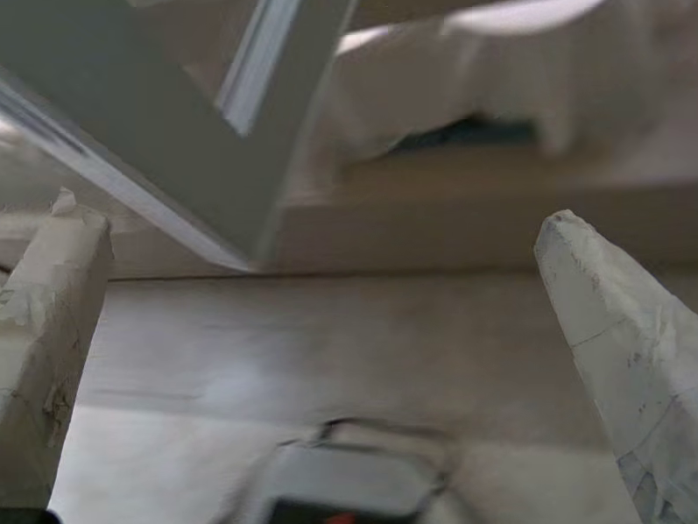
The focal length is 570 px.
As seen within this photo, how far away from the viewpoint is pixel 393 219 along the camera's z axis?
3.339 ft

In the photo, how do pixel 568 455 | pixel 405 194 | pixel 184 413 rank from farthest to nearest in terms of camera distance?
pixel 184 413, pixel 568 455, pixel 405 194

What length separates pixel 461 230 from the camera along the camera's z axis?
40.90 inches

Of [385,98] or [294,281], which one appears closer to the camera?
[385,98]

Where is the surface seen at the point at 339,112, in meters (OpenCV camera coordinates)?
(-0.016, -0.224, 0.863)

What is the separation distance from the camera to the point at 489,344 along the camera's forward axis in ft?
4.115

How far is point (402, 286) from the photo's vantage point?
4.389 feet

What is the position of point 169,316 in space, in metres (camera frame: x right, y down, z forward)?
(-0.482, 0.147, 1.490)

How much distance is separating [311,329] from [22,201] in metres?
0.719

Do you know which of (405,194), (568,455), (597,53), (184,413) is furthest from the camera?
(184,413)

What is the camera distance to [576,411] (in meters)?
1.166

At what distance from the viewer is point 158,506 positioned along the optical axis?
133.5 centimetres

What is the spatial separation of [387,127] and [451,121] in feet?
0.308

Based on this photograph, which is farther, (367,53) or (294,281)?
(294,281)

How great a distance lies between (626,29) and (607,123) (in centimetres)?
13.4

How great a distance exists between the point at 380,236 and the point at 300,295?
0.382 m

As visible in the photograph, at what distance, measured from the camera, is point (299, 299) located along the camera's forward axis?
1.402 metres

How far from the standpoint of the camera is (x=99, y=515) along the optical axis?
136.9cm

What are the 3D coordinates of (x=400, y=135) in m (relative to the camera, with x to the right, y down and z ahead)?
(0.077, -0.195, 0.897)

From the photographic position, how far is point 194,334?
4.768 feet

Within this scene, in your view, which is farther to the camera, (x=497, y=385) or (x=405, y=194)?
(x=497, y=385)

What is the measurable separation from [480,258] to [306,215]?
0.355 metres

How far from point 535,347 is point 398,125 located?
601 mm
